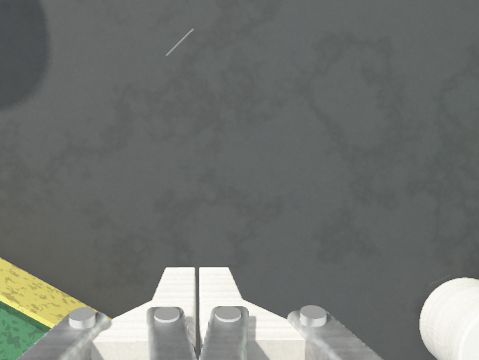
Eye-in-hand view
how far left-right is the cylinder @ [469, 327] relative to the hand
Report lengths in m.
0.085 metres right, more or less.
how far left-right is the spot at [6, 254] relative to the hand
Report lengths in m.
0.065 metres left, more or less.
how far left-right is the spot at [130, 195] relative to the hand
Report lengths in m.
0.023 metres left, more or less.
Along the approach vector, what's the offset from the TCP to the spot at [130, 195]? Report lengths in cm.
Estimated 6.4 centimetres.
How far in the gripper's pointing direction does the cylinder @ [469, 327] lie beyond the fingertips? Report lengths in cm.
The cylinder @ [469, 327] is 3.9 centimetres ahead.
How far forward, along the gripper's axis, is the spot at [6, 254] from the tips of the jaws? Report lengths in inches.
2.3 inches from the fingertips.
